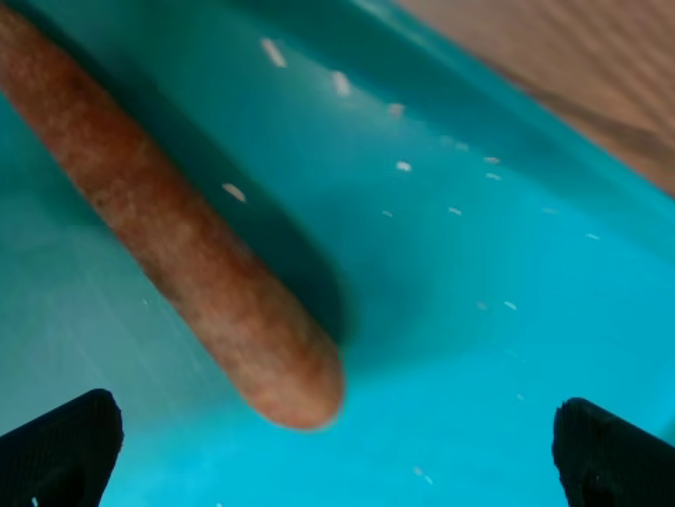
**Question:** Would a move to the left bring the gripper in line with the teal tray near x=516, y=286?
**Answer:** No

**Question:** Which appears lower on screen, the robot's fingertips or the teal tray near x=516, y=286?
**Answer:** The robot's fingertips

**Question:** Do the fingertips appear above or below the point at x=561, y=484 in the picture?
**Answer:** Above

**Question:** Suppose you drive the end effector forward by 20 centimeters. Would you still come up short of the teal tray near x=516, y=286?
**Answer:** No

